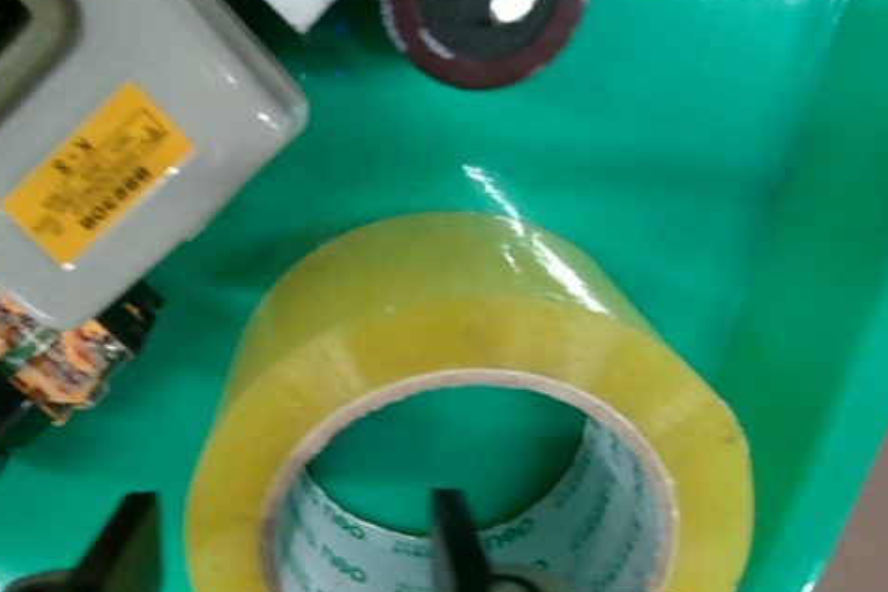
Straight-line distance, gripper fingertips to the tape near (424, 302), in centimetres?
7.0 cm.
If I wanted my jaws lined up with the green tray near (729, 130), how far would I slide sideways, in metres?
I'd say 0.097 m to the right.
